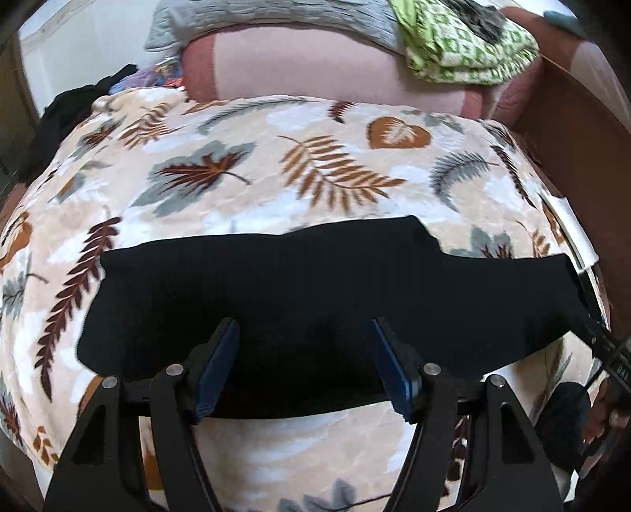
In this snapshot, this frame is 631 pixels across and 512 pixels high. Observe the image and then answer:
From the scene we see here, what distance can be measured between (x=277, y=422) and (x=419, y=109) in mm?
645

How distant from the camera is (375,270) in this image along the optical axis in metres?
0.182

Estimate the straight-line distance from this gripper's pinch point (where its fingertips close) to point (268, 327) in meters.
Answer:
0.035

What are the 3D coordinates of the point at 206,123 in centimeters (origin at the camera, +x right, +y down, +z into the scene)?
(-16.2, -22.5, 33.8)

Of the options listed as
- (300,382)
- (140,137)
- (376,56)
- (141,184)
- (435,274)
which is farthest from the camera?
(376,56)

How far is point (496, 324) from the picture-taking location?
0.164 m

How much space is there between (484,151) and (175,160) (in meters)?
0.564

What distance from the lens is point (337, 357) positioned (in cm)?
14.9

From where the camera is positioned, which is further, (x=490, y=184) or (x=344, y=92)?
(x=344, y=92)

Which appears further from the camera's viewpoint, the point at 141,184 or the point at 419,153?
the point at 419,153

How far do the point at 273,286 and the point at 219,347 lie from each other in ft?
0.268

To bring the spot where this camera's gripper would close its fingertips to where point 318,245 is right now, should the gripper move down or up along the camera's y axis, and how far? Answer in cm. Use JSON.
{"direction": "up", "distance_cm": 4.4}

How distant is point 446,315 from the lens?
167 mm

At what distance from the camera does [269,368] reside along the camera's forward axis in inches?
5.65

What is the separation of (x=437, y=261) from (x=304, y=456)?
0.190 metres

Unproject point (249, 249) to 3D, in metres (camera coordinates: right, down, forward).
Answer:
(-0.041, -0.006, 0.182)

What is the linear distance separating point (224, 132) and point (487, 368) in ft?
1.422

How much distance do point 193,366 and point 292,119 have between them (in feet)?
1.259

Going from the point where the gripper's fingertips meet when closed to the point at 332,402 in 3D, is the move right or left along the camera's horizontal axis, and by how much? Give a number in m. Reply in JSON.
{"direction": "right", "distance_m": 0.020}

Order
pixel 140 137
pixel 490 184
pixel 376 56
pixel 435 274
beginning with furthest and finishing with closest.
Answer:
pixel 376 56
pixel 140 137
pixel 490 184
pixel 435 274

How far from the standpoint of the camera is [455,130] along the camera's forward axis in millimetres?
393

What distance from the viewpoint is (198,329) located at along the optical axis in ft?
0.487

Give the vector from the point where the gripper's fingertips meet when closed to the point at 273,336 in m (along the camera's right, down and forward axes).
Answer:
(-0.020, 0.017, 0.022)

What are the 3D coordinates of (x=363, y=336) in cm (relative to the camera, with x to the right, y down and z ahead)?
(4.1, 5.4, 15.6)

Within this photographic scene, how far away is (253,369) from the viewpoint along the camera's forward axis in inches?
5.60

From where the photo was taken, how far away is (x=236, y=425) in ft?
0.434

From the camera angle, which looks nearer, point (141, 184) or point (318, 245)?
point (318, 245)
